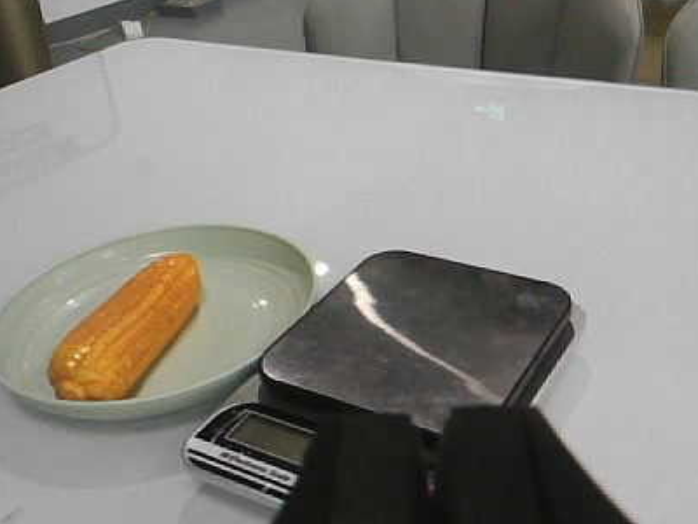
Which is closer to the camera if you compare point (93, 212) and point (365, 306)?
point (365, 306)

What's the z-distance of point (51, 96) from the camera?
102.7cm

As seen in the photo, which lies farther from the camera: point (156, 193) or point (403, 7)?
point (403, 7)

